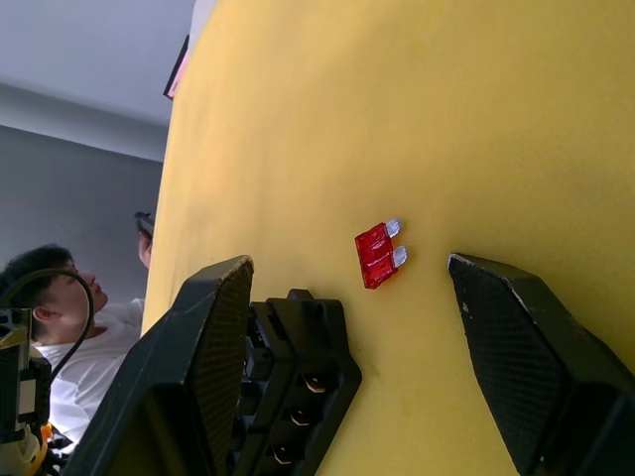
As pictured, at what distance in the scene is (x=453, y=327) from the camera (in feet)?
0.315

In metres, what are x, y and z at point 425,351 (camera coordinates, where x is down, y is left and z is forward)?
(0.030, -0.028, 0.103)

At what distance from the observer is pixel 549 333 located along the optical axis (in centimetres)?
6.6

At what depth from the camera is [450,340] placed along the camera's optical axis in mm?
96

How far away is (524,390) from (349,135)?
106 mm

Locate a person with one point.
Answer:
(55,318)

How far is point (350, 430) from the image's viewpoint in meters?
0.128

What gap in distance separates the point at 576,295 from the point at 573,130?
0.114 feet

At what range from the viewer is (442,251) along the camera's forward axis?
0.342 ft

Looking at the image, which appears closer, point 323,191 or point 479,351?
point 479,351

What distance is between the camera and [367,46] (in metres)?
0.147

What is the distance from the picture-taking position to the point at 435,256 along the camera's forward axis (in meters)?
0.106

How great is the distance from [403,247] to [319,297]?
48 millimetres

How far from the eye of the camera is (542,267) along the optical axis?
3.11 inches

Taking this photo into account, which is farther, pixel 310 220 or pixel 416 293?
pixel 310 220

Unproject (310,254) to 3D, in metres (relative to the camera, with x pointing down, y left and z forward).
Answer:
(0.007, 0.004, 0.161)

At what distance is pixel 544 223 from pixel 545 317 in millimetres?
22

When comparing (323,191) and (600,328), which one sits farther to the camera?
(323,191)
